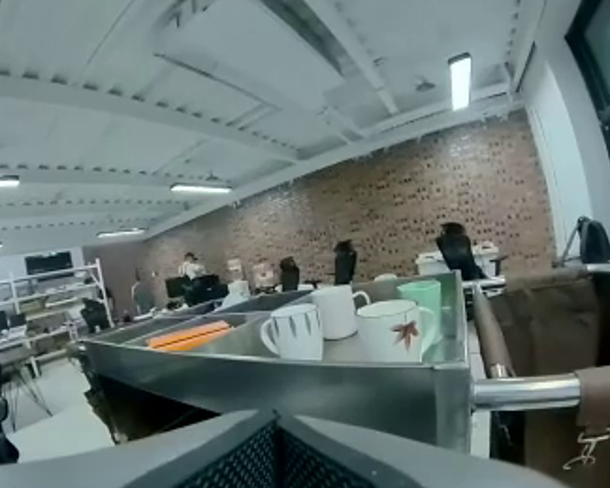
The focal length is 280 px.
Does this frame include the mugs? (yes/no) Yes.
